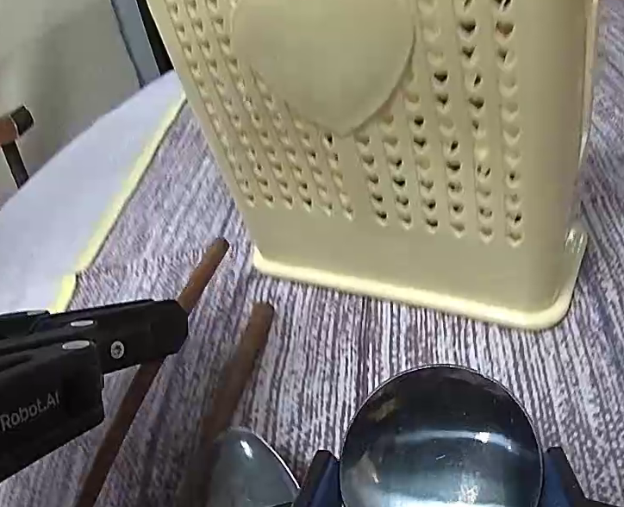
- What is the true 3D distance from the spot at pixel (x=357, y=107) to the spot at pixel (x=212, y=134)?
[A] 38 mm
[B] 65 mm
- B
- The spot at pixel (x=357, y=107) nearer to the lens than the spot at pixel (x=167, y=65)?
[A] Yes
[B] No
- A
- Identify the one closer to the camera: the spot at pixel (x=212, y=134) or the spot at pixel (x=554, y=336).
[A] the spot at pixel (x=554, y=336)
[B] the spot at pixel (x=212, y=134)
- A
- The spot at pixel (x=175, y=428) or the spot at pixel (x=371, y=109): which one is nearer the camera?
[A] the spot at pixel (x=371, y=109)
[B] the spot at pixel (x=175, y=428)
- A
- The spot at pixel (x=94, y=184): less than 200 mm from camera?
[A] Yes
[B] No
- B
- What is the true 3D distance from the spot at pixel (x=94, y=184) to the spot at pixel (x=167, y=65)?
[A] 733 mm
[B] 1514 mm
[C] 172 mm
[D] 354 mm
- A
